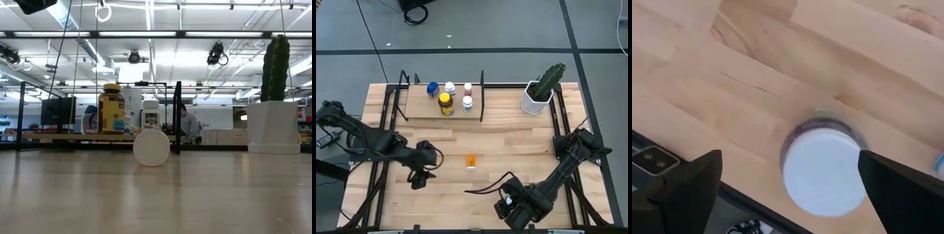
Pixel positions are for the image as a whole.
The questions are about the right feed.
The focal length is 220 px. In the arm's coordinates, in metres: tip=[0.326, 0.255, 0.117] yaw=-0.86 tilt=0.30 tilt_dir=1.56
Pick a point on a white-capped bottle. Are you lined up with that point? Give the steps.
White-capped bottle: pixel (822, 169)
Spot straight below the gripper: (797, 147)
Offset right in the picture ≈ 0.015 m
Offset up in the picture ≈ -0.012 m
Picture right, in the arm's axes = (cos(yaw), sin(yaw)) = (cos(-0.86), sin(-0.86)) = (0.652, -0.758)
Picture up, in the arm's axes = (-sin(yaw), cos(yaw)) = (0.758, 0.652)
Move = offset right × picture right + offset up × picture up = 0.015 × (0.652, -0.758) + (-0.012) × (0.758, 0.652) = (0.001, -0.019) m
Goal = tip + move = (0.326, 0.255) + (0.001, -0.019) = (0.327, 0.236) m
Distance to move = √(0.001² + (-0.019)²) = 0.019 m
Lined up (within 0.02 m)? 0.019 < 0.02, so yes
